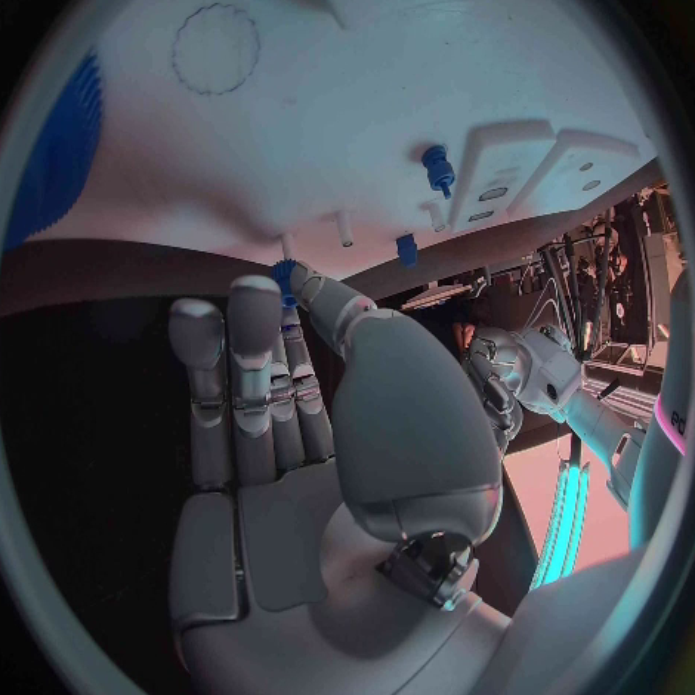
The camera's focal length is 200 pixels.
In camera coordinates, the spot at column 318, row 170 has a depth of 0.08 metres.
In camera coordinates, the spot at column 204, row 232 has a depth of 0.09 metres.
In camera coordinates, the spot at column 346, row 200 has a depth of 0.11 metres.
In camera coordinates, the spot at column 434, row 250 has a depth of 0.26 metres.
